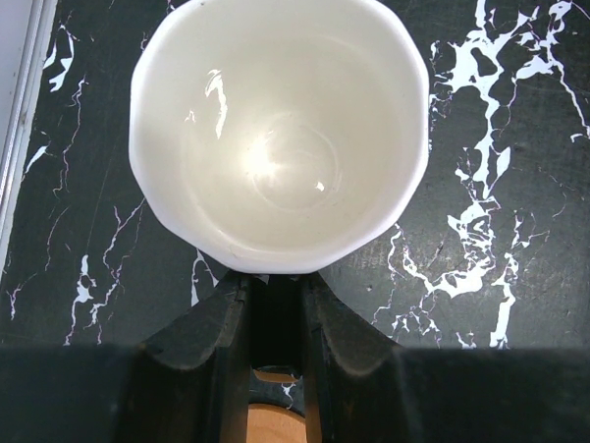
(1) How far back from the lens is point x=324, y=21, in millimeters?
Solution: 117 millimeters
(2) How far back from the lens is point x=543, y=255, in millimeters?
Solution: 225 millimeters
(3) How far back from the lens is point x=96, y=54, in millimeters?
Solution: 241 millimeters
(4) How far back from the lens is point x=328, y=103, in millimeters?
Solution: 132 millimeters
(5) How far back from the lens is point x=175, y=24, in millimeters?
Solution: 108 millimeters
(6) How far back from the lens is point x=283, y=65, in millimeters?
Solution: 127 millimeters
